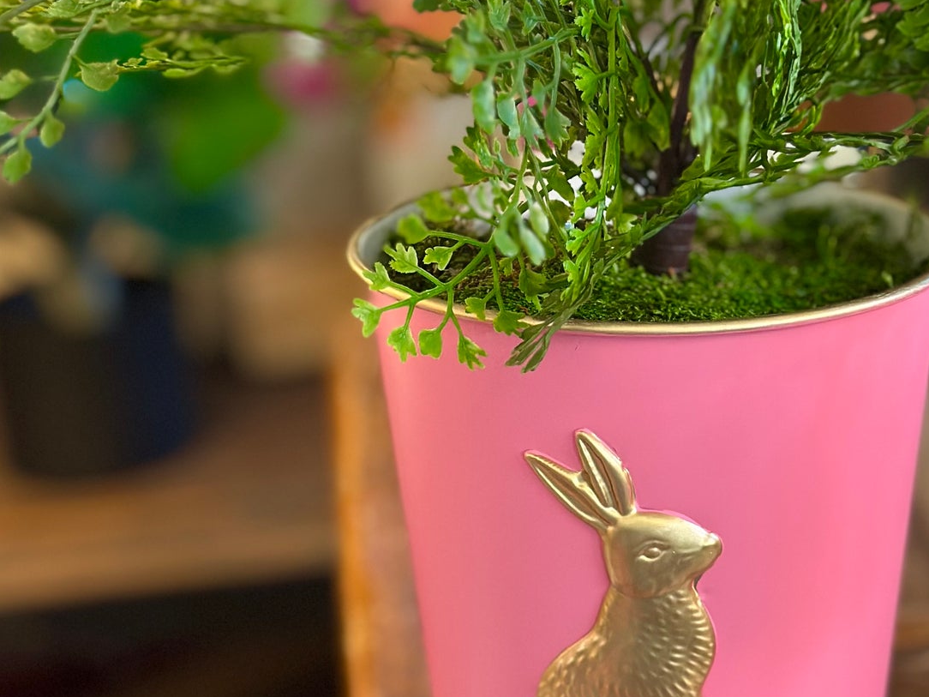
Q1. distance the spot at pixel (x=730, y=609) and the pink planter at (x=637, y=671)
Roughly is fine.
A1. 3 centimetres.

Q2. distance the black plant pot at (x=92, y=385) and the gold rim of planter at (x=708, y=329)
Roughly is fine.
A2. 77 centimetres.

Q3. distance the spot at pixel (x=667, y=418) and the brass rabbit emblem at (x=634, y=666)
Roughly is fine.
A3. 7 centimetres.

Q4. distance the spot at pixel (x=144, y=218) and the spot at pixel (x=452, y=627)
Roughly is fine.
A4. 76 centimetres.

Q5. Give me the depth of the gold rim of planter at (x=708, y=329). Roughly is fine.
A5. 53 centimetres.

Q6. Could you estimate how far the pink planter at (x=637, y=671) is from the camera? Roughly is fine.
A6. 56 centimetres.

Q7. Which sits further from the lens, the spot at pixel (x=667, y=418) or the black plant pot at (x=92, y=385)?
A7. The black plant pot at (x=92, y=385).

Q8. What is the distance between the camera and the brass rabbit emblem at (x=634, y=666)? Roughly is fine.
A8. 56 centimetres.

